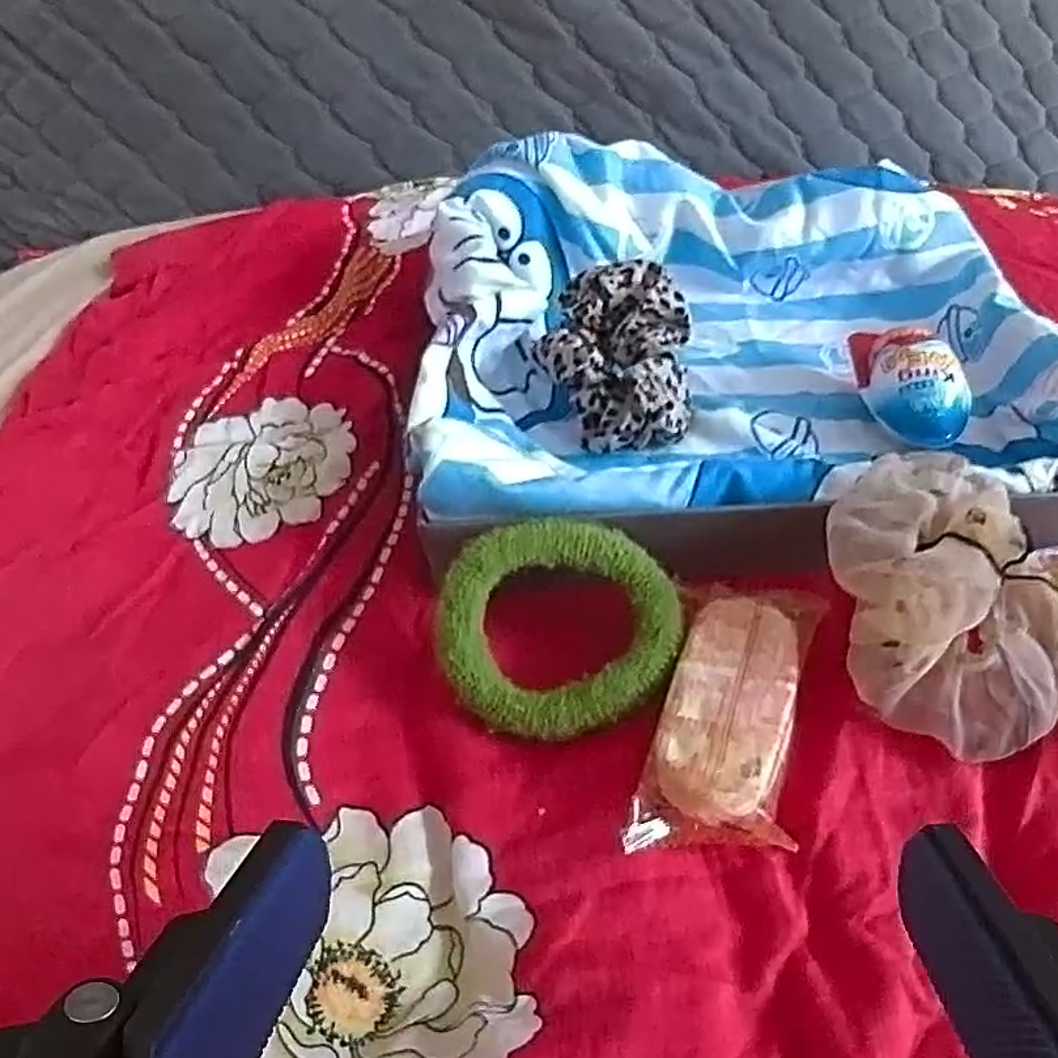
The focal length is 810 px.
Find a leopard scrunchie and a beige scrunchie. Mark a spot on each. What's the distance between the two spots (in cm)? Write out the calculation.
Leopard scrunchie: at (620, 355), depth ≈ 35.4 cm
Beige scrunchie: at (946, 625), depth ≈ 24.0 cm
Difference across the image ≈ 15.8 cm
Depth difference = 35.4 - 24.0 = 11.4 cm
Distance = sqrt(difference across the image^2 + depth difference^2) = sqrt(15.8^2 + 11.4^2) = 19.5 cm
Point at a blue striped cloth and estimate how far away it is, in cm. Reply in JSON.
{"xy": [764, 332], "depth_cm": 41.1}
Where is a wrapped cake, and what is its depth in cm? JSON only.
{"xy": [722, 714], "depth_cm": 24.6}
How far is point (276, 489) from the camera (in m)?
0.321
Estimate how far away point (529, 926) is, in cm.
22.4
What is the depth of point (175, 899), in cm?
20.9
